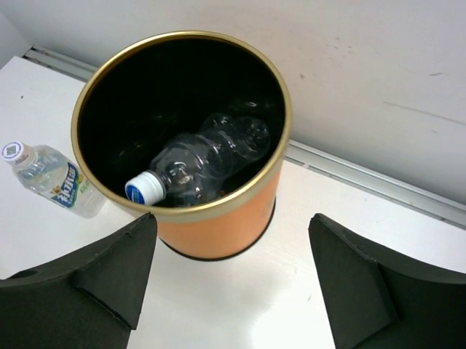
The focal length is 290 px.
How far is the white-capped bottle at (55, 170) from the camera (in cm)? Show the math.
True size ≈ 6.3 cm
Edge pixels: (42, 196), (63, 156)
Apparent size = √((63 - 42)² + (196 - 156)²) = 45 px
Depth = focal length × true size / apparent size = 290 × 6.3 / 45 = 40.6 cm
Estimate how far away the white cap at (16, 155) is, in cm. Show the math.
True size ≈ 3.1 cm
Edge pixels: (12, 165), (23, 143)
Apparent size = √((23 - 12)² + (165 - 143)²) = 25 px
Depth = focal length × true size / apparent size = 290 × 3.1 / 25 = 36.0 cm
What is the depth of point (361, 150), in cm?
53.5
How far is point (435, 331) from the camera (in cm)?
6.0
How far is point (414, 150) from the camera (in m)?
0.477
